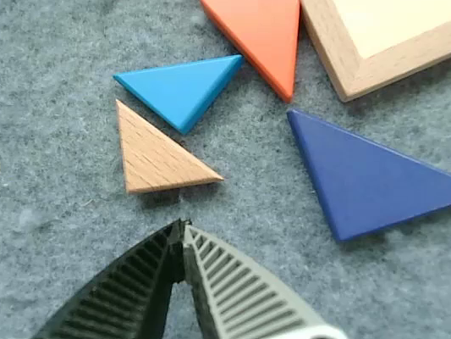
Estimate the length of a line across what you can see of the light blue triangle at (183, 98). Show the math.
Actual span ≈ 2.4 cm
Edges: (178, 64), (188, 131)
Apparent span = sqrt((188 - 178)^2 + (131 - 64)^2) = 68 px
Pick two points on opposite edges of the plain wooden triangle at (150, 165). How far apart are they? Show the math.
Actual span ≈ 2.3 cm
Edges: (131, 191), (170, 139)
Apparent span = sqrt((170 - 131)^2 + (191 - 139)^2) = 65 px
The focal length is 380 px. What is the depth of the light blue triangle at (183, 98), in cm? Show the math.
Distance = focal length * actual span / apparent span = 380 * 2.4 / 68 = 13.4 cm
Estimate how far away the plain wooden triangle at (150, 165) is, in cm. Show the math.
Distance = focal length * actual span / apparent span = 380 * 2.3 / 65 = 13.4 cm
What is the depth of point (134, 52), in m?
0.148
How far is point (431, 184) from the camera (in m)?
0.119
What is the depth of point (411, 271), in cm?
12.6
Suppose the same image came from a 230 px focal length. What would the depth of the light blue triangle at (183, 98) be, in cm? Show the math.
Distance = focal length * actual span / apparent span = 230 * 2.4 / 68 = 8.1 cm
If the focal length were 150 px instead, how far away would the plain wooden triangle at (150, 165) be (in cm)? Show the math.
Distance = focal length * actual span / apparent span = 150 * 2.3 / 65 = 5.3 cm
